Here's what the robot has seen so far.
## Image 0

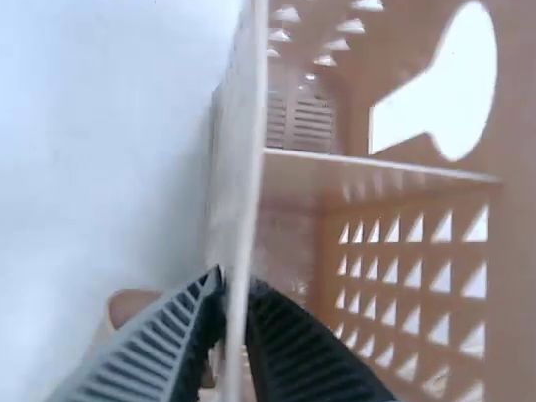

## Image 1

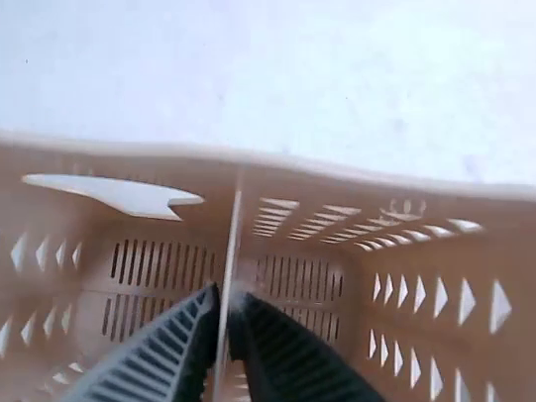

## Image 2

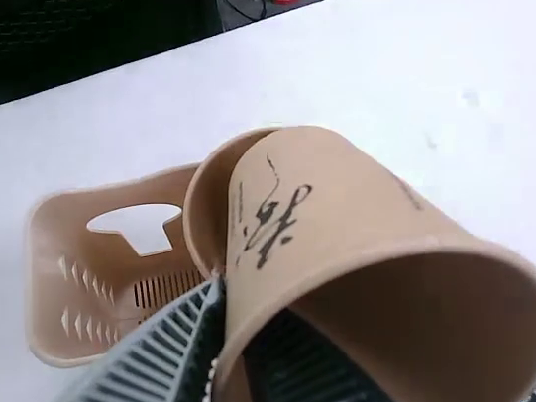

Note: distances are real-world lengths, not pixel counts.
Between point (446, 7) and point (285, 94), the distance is 19.9 centimeters.
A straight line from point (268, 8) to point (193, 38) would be 69.5 centimeters long.
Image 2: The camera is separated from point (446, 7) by 46.6 centimeters.
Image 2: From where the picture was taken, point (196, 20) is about 73.7 centimeters away.
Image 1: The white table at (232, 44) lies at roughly 25.0 centimeters from the camera.
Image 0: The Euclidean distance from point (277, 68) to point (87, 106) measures 11.8 centimeters.
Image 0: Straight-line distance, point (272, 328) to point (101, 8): 24.6 centimeters.
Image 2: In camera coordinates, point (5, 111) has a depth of 39.4 centimeters.
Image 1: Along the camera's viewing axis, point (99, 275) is 20.9 centimeters out.
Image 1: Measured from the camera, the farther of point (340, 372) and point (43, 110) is point (43, 110).
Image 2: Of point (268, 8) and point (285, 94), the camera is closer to point (285, 94).
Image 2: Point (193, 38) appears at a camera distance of 76.4 centimeters.
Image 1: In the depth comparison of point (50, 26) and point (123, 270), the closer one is point (123, 270).
